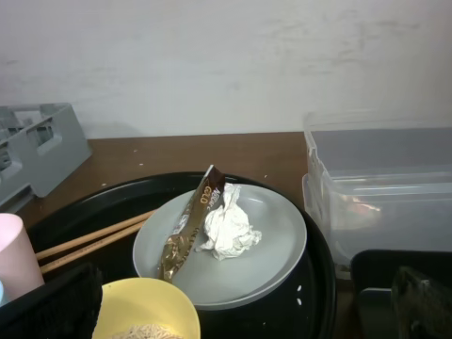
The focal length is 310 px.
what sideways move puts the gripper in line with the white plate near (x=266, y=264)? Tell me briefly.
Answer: 22 mm to the right, more or less.
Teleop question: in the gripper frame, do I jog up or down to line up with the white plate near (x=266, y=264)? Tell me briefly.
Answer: It's down.
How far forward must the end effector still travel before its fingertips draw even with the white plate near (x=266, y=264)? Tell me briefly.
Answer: Approx. 175 mm.
